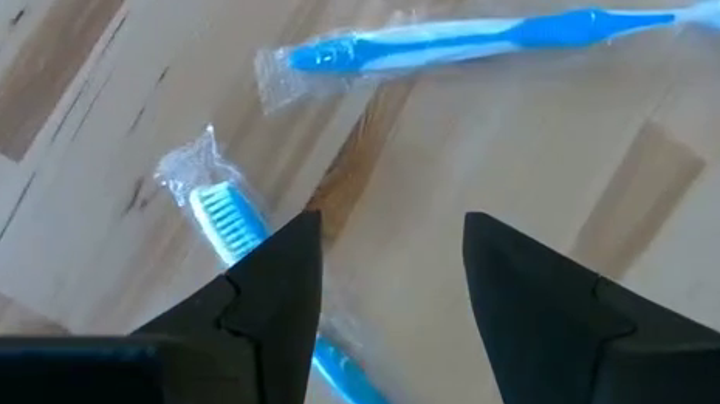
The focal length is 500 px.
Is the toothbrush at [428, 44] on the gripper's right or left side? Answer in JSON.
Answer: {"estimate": "right"}
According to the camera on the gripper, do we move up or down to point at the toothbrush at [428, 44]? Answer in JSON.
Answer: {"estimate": "up"}
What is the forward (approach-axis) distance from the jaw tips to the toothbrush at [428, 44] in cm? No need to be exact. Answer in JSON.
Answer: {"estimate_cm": 8}
